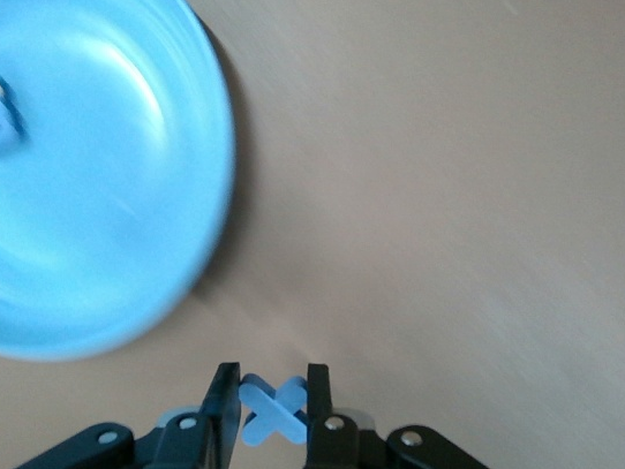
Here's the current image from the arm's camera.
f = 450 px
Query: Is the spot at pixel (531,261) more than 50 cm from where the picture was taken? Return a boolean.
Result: false
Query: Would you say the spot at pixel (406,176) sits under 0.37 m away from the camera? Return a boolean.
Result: true
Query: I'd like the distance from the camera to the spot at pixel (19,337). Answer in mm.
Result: 209
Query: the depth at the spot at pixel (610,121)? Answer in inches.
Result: 7.8
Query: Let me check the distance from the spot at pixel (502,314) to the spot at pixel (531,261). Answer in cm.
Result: 2.8
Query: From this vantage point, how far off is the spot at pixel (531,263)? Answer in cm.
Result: 20.7
